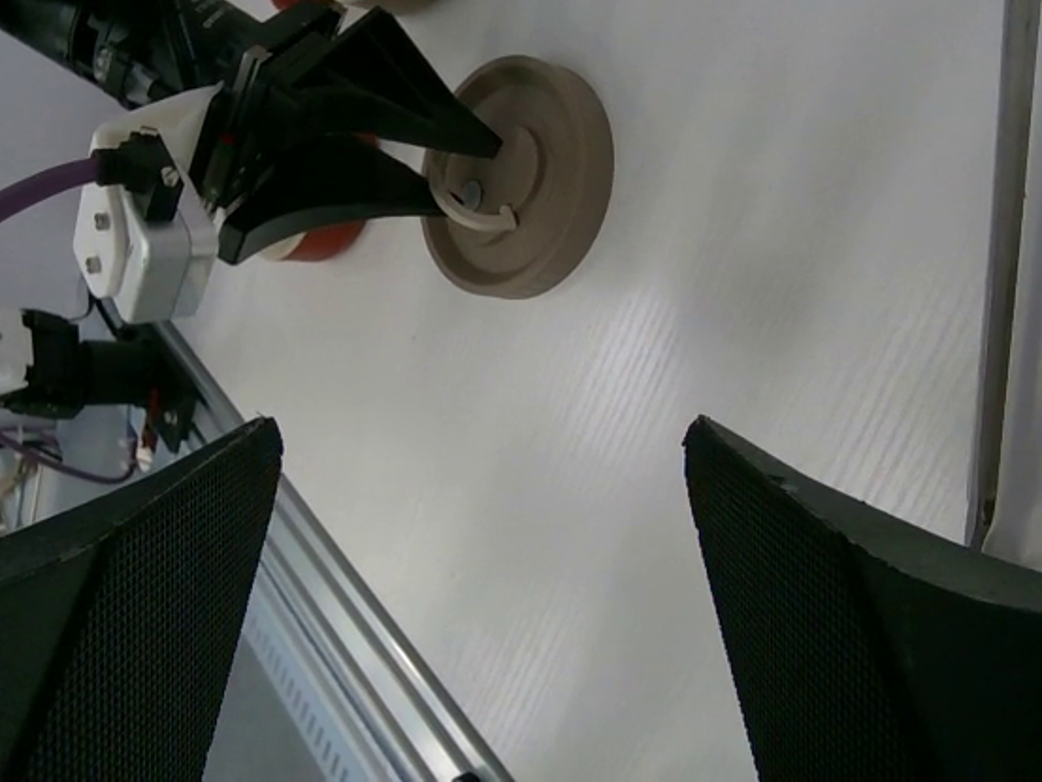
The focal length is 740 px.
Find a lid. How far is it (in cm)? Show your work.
Location: (526, 208)
Edge pixels: (482, 293), (552, 66)
Size in pixels = √((552 − 482)² + (293 − 66)²) = 238 px
Physical size ≈ 10.9 cm
Depth = focal length × physical size ÷ size in pixels = 740 × 10.9 ÷ 238 = 33.9 cm
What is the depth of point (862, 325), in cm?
24.5
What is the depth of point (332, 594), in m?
0.482
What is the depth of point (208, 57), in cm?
27.2
